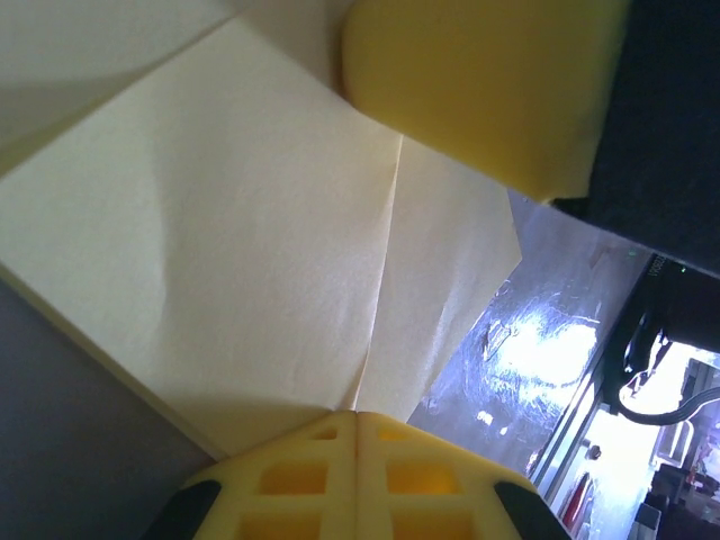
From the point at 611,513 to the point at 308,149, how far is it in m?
0.516

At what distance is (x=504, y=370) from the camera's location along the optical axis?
156 millimetres

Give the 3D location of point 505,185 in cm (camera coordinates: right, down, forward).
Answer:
(2.0, -1.2, 5.7)

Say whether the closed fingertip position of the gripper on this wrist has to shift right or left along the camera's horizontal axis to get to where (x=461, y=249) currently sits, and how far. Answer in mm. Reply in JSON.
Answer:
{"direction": "right", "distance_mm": 28}

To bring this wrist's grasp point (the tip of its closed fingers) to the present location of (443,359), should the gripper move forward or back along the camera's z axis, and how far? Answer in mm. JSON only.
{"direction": "forward", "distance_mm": 28}

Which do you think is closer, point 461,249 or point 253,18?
point 253,18

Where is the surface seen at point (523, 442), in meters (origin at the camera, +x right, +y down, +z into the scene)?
(0.074, 0.073, 0.190)

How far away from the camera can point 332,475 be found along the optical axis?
0.066 meters

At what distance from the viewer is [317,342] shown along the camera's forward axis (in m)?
0.084

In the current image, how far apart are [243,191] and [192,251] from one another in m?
0.012

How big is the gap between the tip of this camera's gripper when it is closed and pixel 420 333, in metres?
0.030

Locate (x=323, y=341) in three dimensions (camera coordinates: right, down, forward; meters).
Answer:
(-0.006, 0.013, 0.085)

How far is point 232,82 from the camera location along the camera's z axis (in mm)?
61

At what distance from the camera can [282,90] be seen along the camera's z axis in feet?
0.218

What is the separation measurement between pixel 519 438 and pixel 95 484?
0.169 meters

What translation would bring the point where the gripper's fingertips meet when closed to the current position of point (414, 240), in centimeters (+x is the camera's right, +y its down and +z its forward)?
(1.3, -4.2, 0.6)

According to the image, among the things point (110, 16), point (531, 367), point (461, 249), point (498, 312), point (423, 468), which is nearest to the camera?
point (110, 16)

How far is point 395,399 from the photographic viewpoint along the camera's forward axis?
0.109 metres

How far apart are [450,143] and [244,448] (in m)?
0.060

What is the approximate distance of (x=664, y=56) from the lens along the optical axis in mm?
46

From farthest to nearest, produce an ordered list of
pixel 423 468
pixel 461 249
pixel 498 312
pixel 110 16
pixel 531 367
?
1. pixel 531 367
2. pixel 498 312
3. pixel 461 249
4. pixel 423 468
5. pixel 110 16

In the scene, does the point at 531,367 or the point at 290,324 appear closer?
the point at 290,324

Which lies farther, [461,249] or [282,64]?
[461,249]

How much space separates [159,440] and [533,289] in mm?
135

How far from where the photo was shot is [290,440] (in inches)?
3.06

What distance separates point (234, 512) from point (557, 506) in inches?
10.30

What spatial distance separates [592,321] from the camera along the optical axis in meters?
0.231
